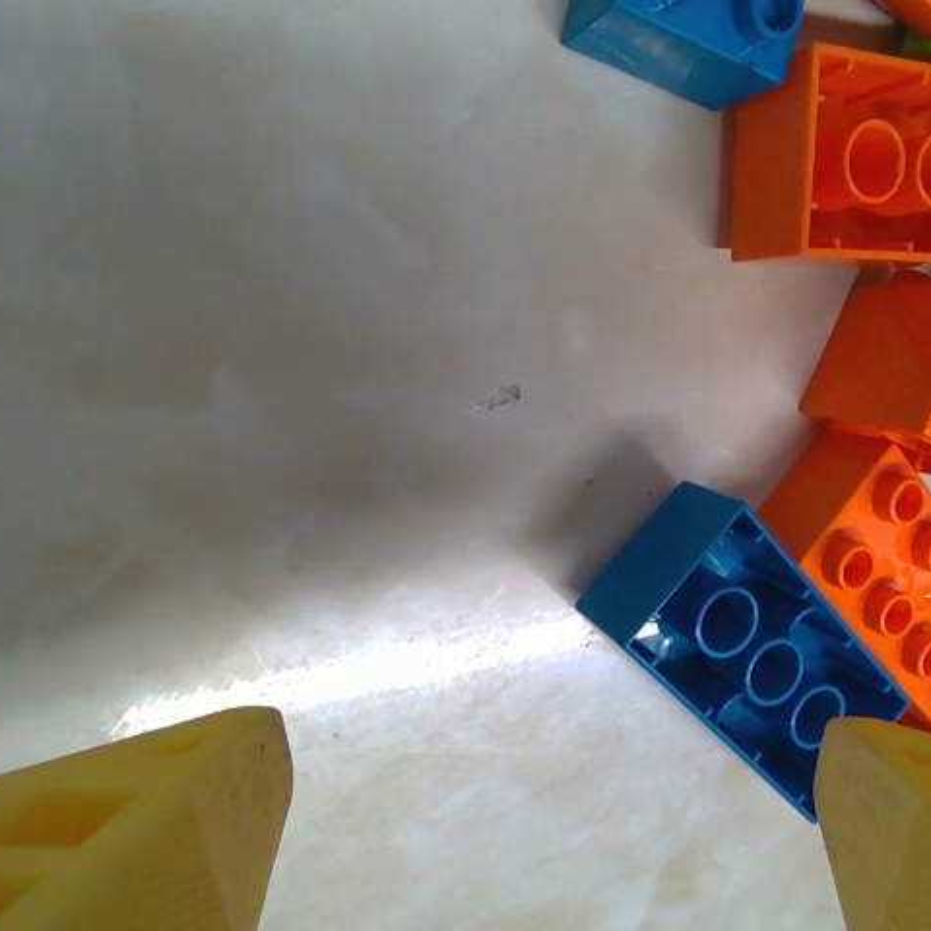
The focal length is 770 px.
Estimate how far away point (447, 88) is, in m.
0.118
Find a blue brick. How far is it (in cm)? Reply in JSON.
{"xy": [703, 596], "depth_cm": 13.1}
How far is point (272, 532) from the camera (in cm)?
12.1
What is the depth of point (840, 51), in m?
0.116
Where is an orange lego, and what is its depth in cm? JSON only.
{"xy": [879, 156], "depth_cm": 12.7}
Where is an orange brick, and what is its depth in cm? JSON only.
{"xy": [854, 513], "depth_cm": 14.4}
